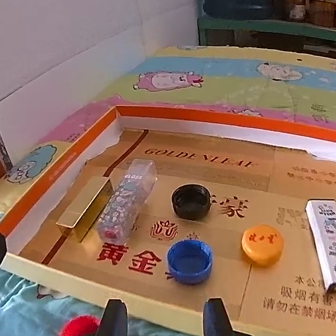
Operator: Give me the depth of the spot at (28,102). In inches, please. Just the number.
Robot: 15
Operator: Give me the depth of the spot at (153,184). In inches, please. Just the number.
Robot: 11
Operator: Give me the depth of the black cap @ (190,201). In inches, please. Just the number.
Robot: 10
